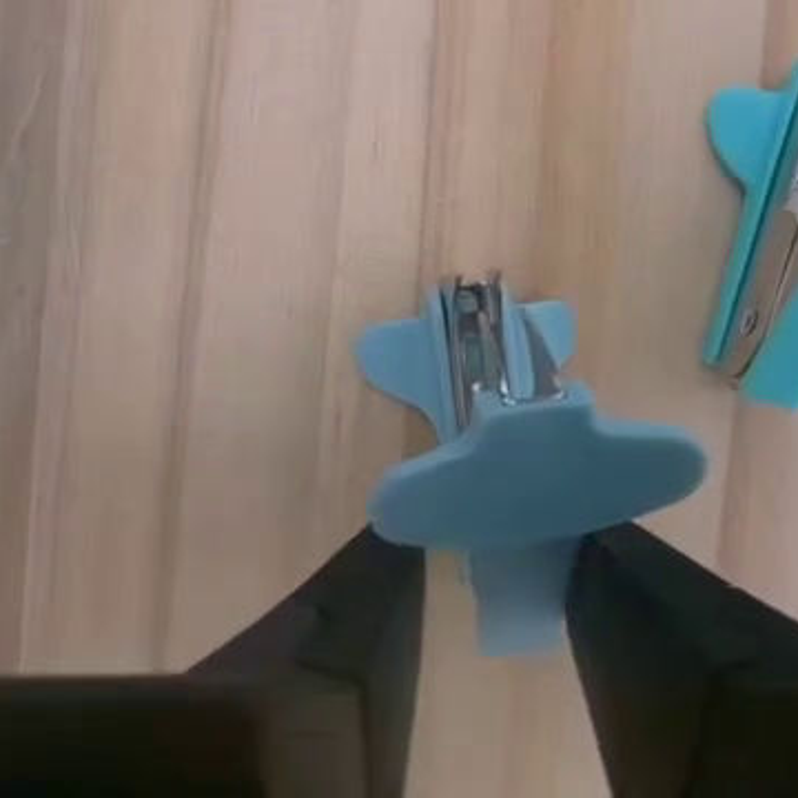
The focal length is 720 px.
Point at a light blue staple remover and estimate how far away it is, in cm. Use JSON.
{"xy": [502, 453], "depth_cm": 7.5}
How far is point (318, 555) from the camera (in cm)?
11.9
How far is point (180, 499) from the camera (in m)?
0.117
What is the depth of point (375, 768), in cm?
6.1
